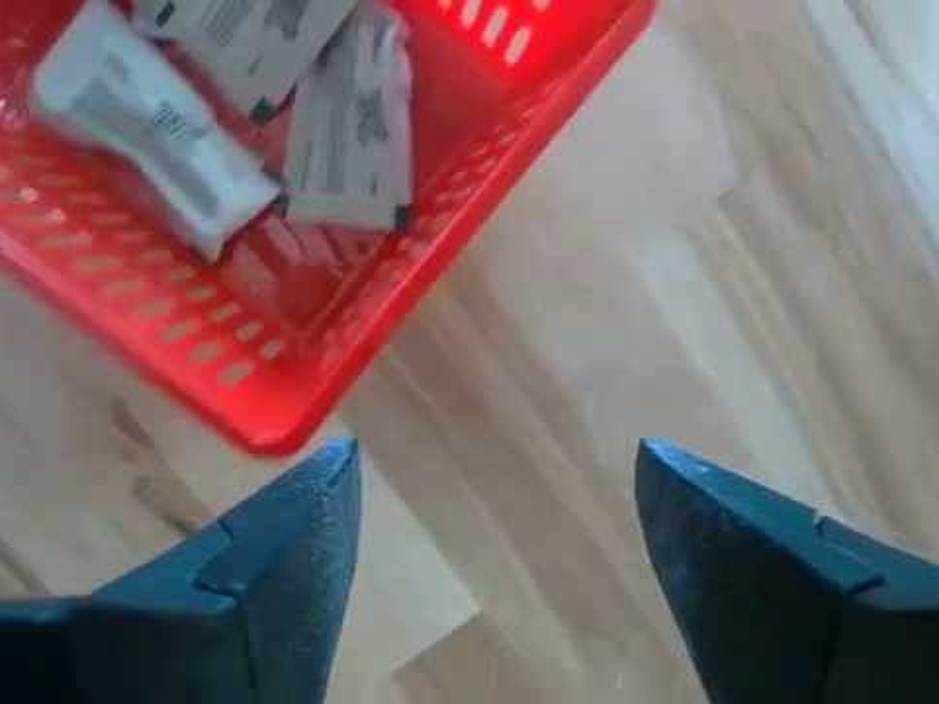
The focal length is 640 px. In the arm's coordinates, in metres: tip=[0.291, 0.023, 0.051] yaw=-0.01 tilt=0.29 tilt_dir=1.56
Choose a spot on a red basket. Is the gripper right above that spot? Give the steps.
Red basket: at (255, 333)
Going straight down, the gripper lands at: (485, 405)
Offset right in the picture ≈ -0.058 m
Offset up in the picture ≈ 0.019 m
Picture right, in the arm's axes = (cos(yaw), sin(yaw)) = (cos(-0.01), sin(-0.01)) = (1.000, -0.010)
Picture up, in the arm's axes = (-sin(yaw), cos(yaw)) = (0.010, 1.000)
Move = offset right × picture right + offset up × picture up = -0.058 × (1.000, -0.010) + 0.019 × (0.010, 1.000) = (-0.058, 0.020) m
New position = tip + move = (0.291, 0.023) + (-0.058, 0.020) = (0.233, 0.043) m
Distance to move = √((-0.058)² + 0.020²) = 0.061 m
Lined up (within 0.02 m)? 0.061 ≥ 0.02, so no
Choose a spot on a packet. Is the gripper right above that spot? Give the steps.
Packet: at (116, 100)
Going straight down, the gripper lands at: (485, 405)
Offset right in the picture ≈ -0.093 m
Offset up in the picture ≈ 0.077 m
Picture right, in the arm's axes = (cos(yaw), sin(yaw)) = (cos(-0.01), sin(-0.01)) = (1.000, -0.010)
Picture up, in the arm's axes = (-sin(yaw), cos(yaw)) = (0.010, 1.000)
Move = offset right × picture right + offset up × picture up = -0.093 × (1.000, -0.010) + 0.077 × (0.010, 1.000) = (-0.092, 0.078) m
New position = tip + move = (0.291, 0.023) + (-0.092, 0.078) = (0.199, 0.101) m
Distance to move = √((-0.092)² + 0.078²) = 0.121 m
Lined up (within 0.02 m)? 0.121 ≥ 0.02, so no
